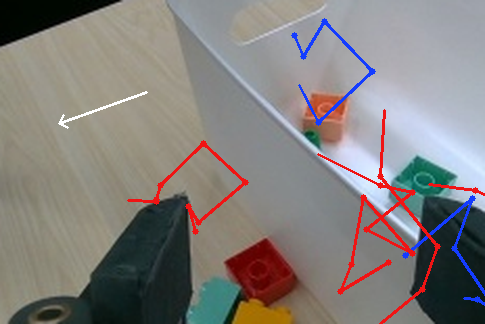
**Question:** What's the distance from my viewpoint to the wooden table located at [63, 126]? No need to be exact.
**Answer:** Approx. 16 inches.

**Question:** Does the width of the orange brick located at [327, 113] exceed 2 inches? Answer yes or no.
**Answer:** No.

